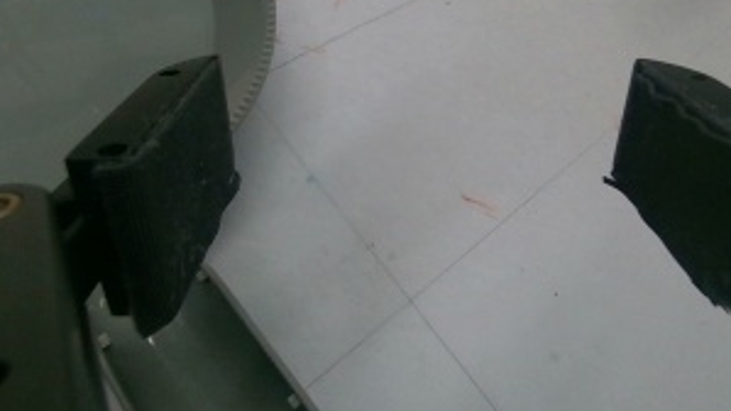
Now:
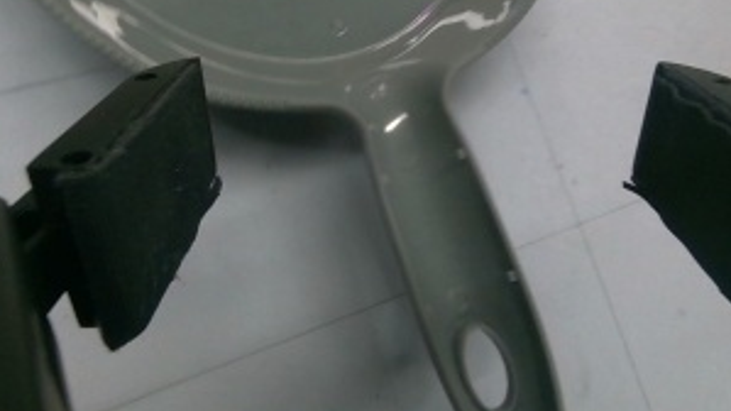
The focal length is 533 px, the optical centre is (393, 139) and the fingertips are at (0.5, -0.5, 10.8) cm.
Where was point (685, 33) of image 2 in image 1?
[464, 70]
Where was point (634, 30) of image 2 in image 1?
[411, 83]
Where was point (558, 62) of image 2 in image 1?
[340, 138]
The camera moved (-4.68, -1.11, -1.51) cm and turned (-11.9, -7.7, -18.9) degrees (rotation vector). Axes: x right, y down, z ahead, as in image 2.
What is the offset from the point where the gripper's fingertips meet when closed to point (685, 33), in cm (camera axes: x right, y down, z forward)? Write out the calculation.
Match in image 1: (464, 70)
Lens distortion: small
Corrected for the turn = (464, 70) rotated by (11.9, 7.7, 18.9) degrees = (582, -8)
Disparity in x = 582 - 685 = -103 px
Pixels from centre = 582 - 393 = 189 px
Depth = (focal length · move right - pixels from centre · move ahead) / disparity = (533 · (-4.68) - 189 · (-1.51)) / (-103) = (-2494.44 - (-285.39)) / (-103) = -2209.05 / (-103) = 21.4 cm
Right of the camera = (x - centre x) · depth / focal length = (685 - 393) · 21.4 / 533 = 11.7 cm
Down from the camera = (y - centre y) · depth / focal length = (33 - 139) · 21.4 / 533 = -4.3 cm
From the fingertips = (right, down, depth) - fingertips = (11.7, -4.3, 21.4) - (0.5, -0.5, 10.8) = (11.2, -3.8, 10.6) cm
Between the fingers? no
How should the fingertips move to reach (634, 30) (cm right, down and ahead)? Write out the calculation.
Match in image 1: (411, 83)
Lens distortion: small
Corrected for the turn = (411, 83) rotated by (11.9, 7.7, 18.9) degrees = (522, -11)
Disparity in x = 522 - 634 = -112 px
Pixels from centre = 522 - 393 = 129 px
Depth = (focal length · move right - pixels from centre · move ahead) / disparity = (533 · (-4.68) - 129 · (-1.51)) / (-112) = (-2494.44 - (-194.79)) / (-112) = -2299.65 / (-112) = 20.5 cm
Right of the camera = (x - centre x) · depth / focal length = (634 - 393) · 20.5 / 533 = 9.3 cm
Down from the camera = (y - centre y) · depth / focal length = (30 - 139) · 20.5 / 533 = -4.2 cm
From the fingertips = (right, down, depth) - fingertips = (9.3, -4.2, 20.5) - (0.5, -0.5, 10.8) = (8.8, -3.7, 9.7) cm
Between the fingers? no
